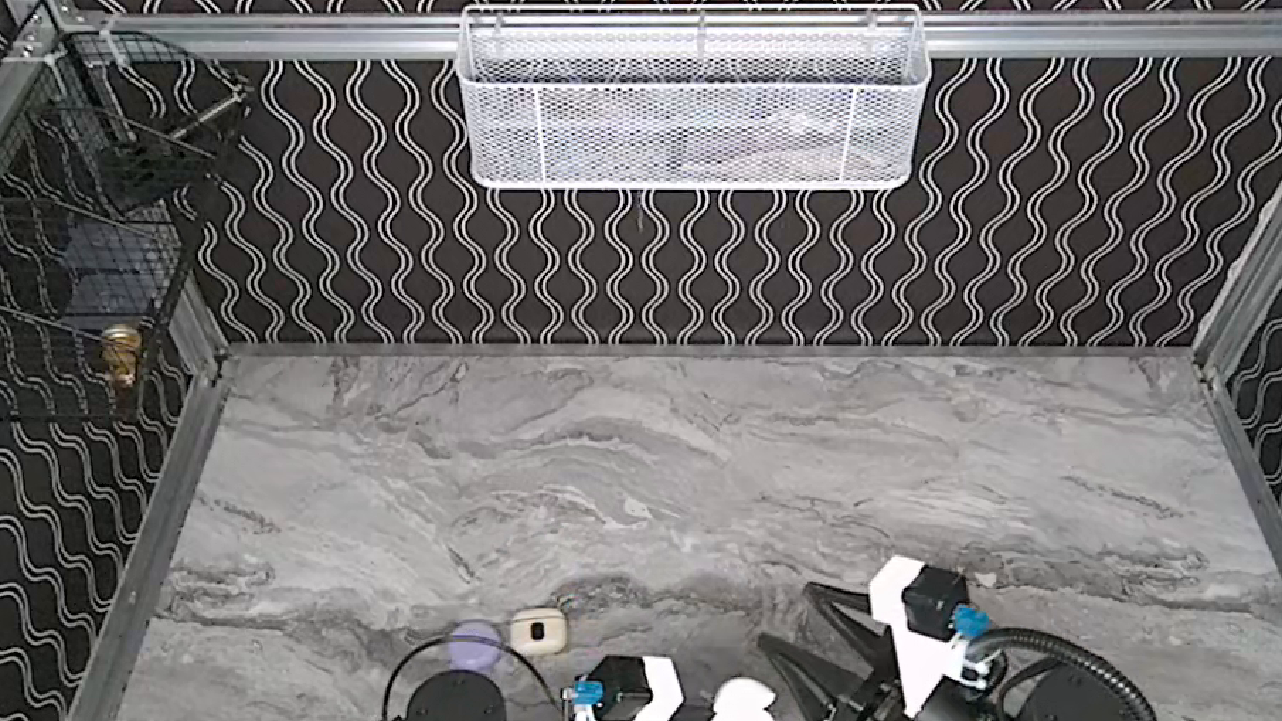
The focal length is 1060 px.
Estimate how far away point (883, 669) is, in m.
0.629
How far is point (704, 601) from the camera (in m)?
1.021
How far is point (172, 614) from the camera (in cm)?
101.7
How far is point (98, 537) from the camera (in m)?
1.046
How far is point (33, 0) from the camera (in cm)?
89.9
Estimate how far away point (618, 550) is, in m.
1.060
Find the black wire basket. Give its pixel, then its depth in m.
(53, 289), 0.955 m
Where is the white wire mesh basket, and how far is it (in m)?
(550, 95), 1.039 m
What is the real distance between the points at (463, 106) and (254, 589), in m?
0.505
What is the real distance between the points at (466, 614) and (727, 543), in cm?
26.5
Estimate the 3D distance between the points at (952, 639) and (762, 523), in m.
0.501
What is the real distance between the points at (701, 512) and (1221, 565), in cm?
51.7
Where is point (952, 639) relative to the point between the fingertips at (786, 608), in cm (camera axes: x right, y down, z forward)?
7.8, 0.2, -10.9
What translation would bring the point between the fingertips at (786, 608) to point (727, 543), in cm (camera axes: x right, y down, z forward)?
-1.5, -1.5, 36.5
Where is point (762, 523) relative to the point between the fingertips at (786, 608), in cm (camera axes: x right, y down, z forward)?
2.3, -3.4, 38.8
